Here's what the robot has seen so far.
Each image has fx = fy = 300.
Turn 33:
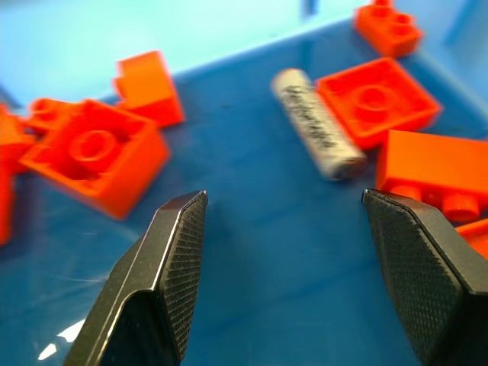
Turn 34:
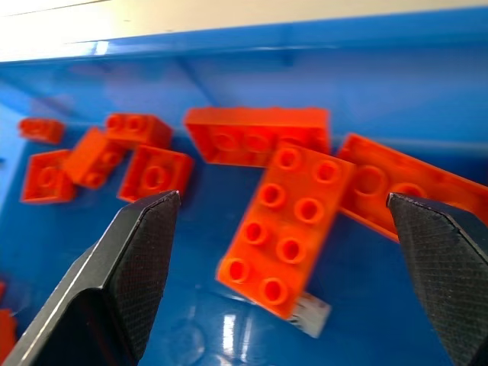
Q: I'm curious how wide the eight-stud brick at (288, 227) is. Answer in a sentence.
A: The eight-stud brick at (288, 227) is approximately 32 millimetres in width.
